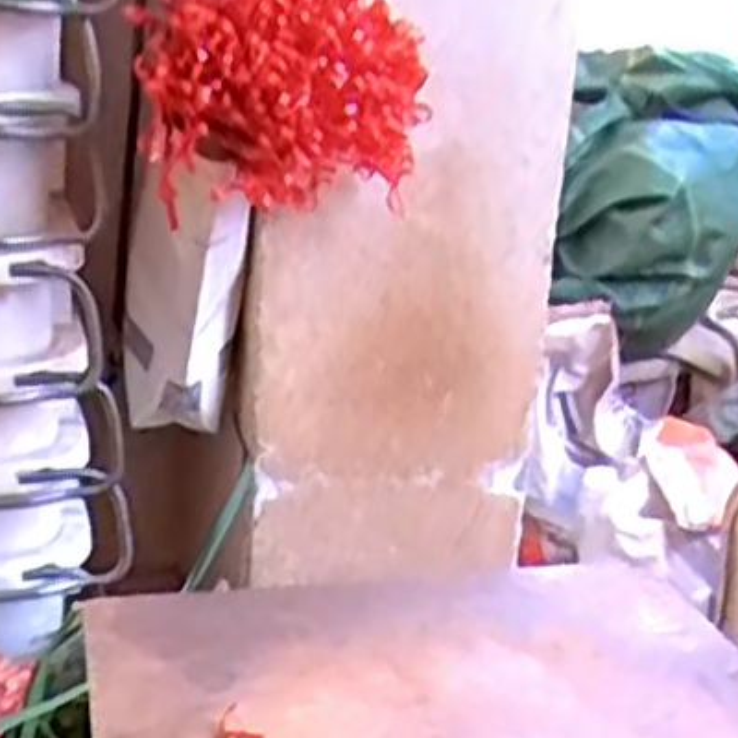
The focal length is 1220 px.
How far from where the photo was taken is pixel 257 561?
1.05 m

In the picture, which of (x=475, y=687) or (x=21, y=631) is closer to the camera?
(x=475, y=687)

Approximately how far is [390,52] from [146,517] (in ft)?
2.19

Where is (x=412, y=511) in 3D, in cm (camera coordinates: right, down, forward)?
(3.8, 12.6, 106.8)

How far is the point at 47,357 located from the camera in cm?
92.2

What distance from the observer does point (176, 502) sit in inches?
52.69

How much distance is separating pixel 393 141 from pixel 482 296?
20.0 centimetres

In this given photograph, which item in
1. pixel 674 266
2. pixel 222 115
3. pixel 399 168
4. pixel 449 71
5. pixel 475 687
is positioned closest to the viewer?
pixel 475 687

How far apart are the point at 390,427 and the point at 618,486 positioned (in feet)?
1.12

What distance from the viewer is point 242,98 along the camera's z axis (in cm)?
81.8

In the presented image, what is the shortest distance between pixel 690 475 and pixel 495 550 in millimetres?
287

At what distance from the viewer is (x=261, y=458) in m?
1.02

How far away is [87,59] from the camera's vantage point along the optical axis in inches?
33.24

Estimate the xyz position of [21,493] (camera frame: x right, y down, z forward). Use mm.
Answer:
(-254, 91, 889)

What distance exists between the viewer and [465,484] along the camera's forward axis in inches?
43.50

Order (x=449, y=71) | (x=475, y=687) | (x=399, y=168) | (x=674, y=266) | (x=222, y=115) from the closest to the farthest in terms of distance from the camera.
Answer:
1. (x=475, y=687)
2. (x=222, y=115)
3. (x=399, y=168)
4. (x=449, y=71)
5. (x=674, y=266)

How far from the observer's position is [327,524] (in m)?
1.04

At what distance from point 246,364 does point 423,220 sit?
189mm

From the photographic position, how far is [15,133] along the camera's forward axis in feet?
2.72

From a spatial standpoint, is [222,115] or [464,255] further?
[464,255]

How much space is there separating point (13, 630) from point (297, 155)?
1.402 feet

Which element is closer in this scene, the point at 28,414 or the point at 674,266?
the point at 28,414

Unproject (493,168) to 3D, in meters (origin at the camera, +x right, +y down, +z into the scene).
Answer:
(0.097, -0.155, 0.961)
